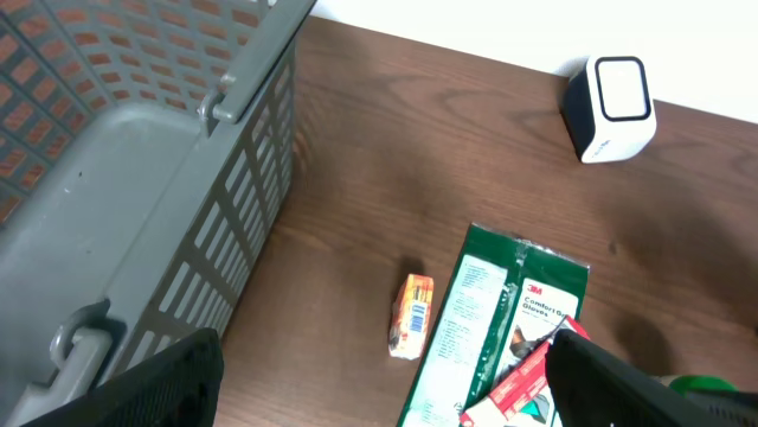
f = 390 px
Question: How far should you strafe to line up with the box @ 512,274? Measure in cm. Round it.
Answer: About 14 centimetres right, I think.

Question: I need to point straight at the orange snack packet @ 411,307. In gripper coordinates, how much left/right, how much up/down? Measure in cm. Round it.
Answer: Move the gripper 3 centimetres right and 17 centimetres down.

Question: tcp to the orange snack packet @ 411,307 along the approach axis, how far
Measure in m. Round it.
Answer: The orange snack packet @ 411,307 is 0.22 metres ahead.

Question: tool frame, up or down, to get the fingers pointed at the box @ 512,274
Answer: In the gripper's frame, the vertical direction toward the box @ 512,274 is down.

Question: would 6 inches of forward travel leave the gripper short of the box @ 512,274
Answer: yes

